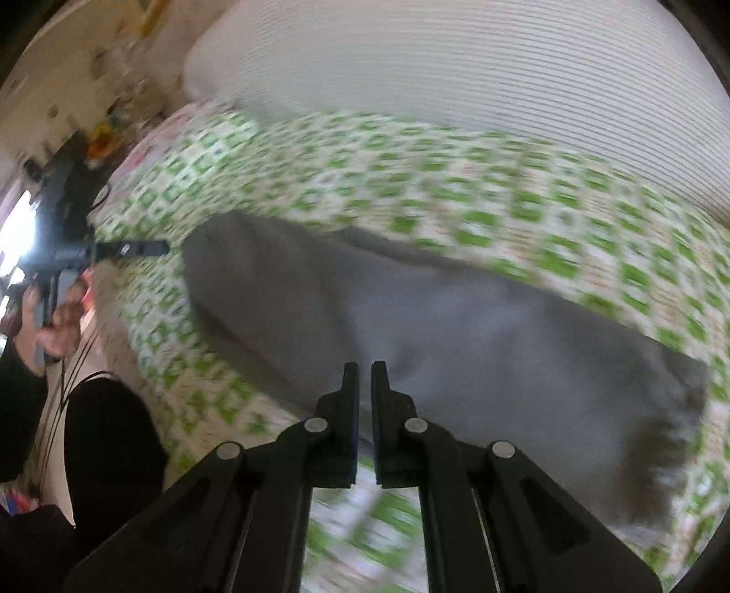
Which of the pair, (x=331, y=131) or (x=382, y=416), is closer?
(x=382, y=416)

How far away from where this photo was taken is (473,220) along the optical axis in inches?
9.46

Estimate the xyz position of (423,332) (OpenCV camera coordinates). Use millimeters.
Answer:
(39, 21, 181)

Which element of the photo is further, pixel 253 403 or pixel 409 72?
pixel 409 72

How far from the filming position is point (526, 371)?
14.4 cm

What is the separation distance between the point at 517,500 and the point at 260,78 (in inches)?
30.29

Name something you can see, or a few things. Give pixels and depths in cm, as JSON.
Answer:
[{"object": "bedspread", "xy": [410, 174], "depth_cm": 31.9}, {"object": "pants", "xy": [456, 329], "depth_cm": 17.5}]

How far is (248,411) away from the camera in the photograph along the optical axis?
0.194 metres

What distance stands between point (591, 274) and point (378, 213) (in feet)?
0.741

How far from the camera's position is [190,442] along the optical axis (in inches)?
7.42

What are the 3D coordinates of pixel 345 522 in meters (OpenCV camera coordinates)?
(-0.011, 0.129, 0.126)

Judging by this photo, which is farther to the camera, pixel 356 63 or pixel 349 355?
pixel 356 63

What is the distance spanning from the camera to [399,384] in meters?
0.167

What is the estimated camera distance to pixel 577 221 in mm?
201

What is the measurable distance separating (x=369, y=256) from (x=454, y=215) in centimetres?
9.7

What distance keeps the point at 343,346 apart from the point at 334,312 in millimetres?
30

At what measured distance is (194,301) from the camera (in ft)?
0.965

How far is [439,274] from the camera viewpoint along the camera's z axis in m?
0.200
